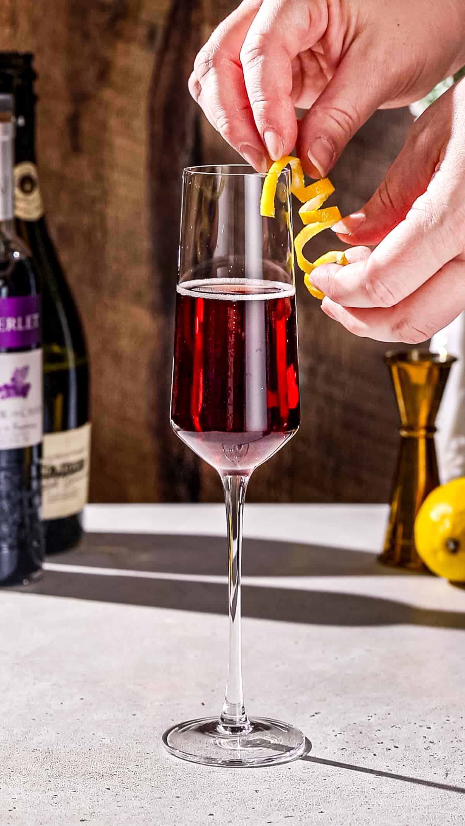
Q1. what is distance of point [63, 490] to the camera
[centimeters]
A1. about 90.0 cm

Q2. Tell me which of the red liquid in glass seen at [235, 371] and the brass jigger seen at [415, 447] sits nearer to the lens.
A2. the red liquid in glass

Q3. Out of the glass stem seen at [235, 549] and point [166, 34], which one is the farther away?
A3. point [166, 34]

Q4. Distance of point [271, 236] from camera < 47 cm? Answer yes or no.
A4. no

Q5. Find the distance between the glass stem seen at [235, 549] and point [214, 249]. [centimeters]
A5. about 12.2 cm

